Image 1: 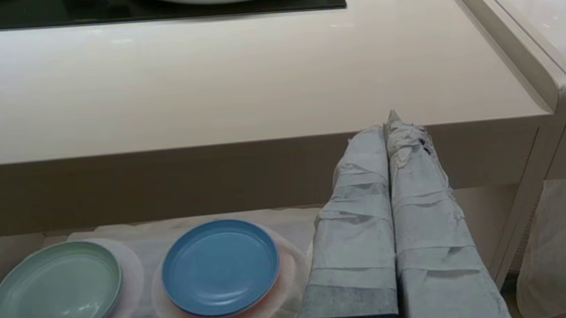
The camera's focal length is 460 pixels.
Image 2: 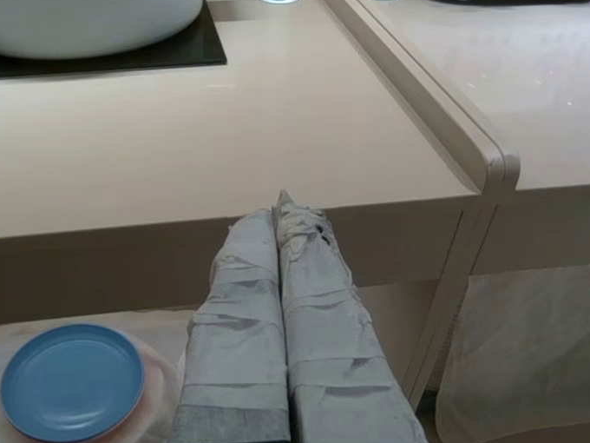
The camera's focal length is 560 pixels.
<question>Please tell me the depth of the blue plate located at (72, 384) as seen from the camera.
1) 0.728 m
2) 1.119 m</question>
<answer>1) 0.728 m</answer>
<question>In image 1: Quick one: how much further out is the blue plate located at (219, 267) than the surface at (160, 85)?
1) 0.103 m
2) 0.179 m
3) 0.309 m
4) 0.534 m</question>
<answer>3) 0.309 m</answer>
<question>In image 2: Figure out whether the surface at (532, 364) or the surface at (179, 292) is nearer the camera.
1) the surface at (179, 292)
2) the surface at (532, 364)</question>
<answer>1) the surface at (179, 292)</answer>
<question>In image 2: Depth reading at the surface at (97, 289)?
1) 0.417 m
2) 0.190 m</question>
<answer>1) 0.417 m</answer>
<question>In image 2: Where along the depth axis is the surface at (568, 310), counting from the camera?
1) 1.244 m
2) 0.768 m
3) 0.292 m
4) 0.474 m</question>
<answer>2) 0.768 m</answer>
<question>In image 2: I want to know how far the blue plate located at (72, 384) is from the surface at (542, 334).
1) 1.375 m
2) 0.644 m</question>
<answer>2) 0.644 m</answer>
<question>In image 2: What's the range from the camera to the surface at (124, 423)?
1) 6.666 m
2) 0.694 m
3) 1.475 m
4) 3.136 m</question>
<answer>2) 0.694 m</answer>
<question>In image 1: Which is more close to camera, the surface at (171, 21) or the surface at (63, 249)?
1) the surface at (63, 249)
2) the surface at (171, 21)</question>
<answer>2) the surface at (171, 21)</answer>
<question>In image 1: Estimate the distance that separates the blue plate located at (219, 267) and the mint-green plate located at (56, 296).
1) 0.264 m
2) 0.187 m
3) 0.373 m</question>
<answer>1) 0.264 m</answer>
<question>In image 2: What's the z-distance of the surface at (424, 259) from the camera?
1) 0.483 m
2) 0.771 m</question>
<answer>1) 0.483 m</answer>
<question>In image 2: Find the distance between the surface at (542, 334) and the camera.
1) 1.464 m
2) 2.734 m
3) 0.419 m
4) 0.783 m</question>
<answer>4) 0.783 m</answer>
